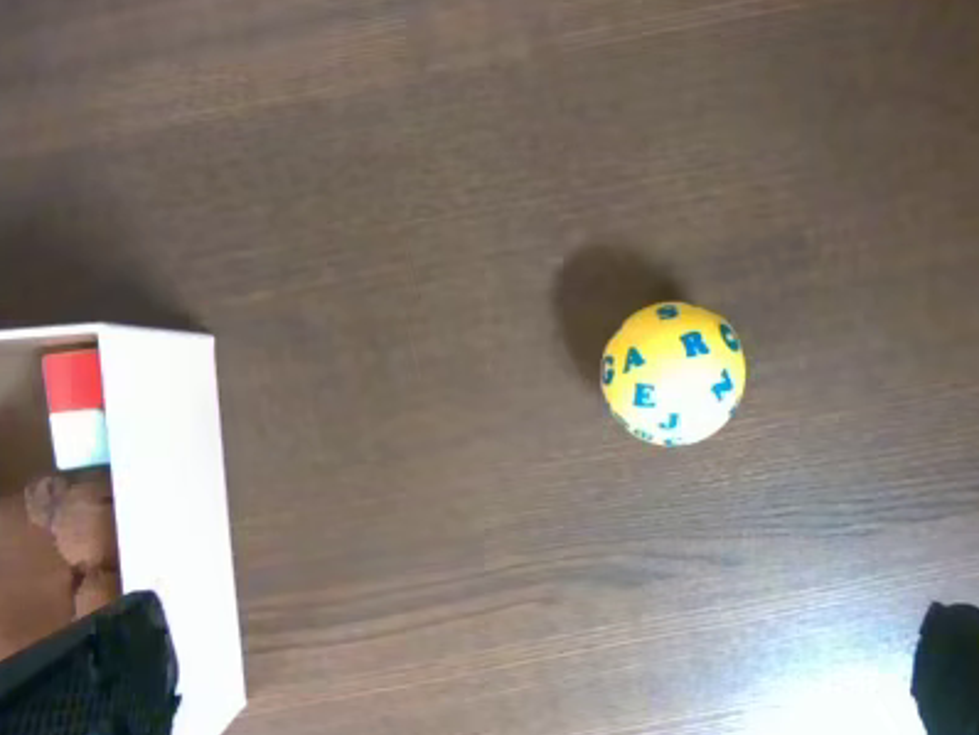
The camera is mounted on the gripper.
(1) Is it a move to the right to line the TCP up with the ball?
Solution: yes
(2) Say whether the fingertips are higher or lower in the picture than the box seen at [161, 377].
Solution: The fingertips are lower in the picture.
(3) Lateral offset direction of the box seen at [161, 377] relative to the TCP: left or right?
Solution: The side of the gripper that the box is on is the left.
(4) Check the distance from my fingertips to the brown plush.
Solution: From the end effector fingertips to the brown plush it is 315 mm.
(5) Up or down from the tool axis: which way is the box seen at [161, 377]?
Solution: For pointing at the box seen at [161, 377], the required vertical shift in the gripper frame is down.
